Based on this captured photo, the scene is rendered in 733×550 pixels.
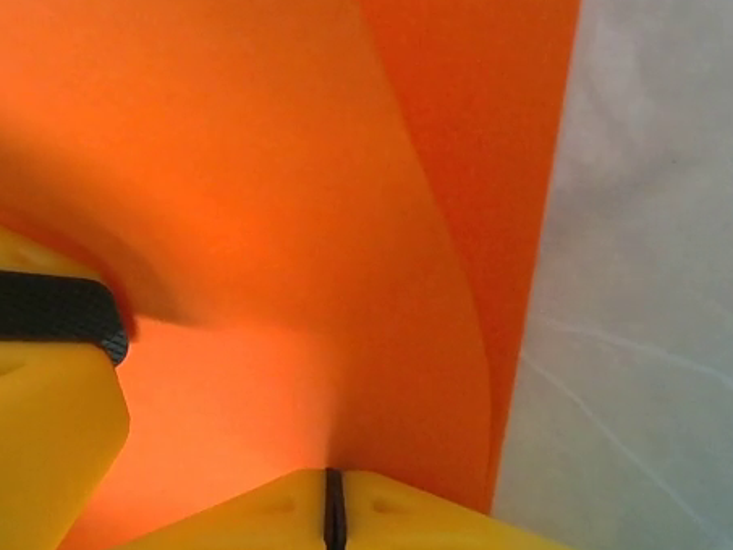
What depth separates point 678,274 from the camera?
62mm

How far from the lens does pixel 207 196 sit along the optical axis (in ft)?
0.267

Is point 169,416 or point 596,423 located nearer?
point 596,423

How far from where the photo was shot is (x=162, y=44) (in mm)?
76

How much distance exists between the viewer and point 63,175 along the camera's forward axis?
0.093m

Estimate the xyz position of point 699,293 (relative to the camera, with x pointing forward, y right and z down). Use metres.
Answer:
(0.062, 0.032, 0.002)

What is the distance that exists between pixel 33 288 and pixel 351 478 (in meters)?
0.054

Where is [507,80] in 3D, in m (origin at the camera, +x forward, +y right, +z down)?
(0.062, 0.014, -0.019)

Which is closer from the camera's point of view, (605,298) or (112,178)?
(605,298)

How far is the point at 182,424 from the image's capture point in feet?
0.335

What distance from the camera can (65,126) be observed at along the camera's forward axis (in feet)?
0.292

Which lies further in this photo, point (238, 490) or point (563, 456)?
point (238, 490)

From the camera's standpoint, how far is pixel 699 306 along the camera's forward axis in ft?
0.206

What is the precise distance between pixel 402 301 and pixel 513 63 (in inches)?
1.15

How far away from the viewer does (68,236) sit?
9.8cm
